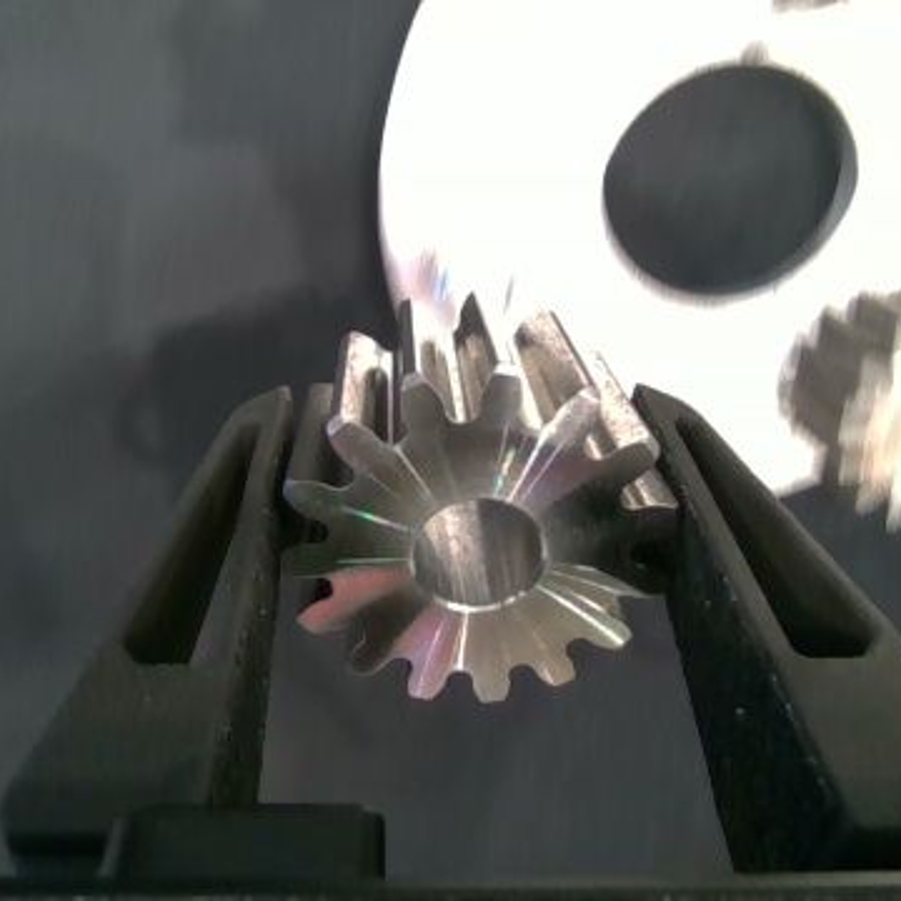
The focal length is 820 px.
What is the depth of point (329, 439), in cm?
9.7
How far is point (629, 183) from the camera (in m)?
0.164
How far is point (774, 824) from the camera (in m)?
0.075
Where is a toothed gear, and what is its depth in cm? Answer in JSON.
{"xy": [481, 516], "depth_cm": 10.1}
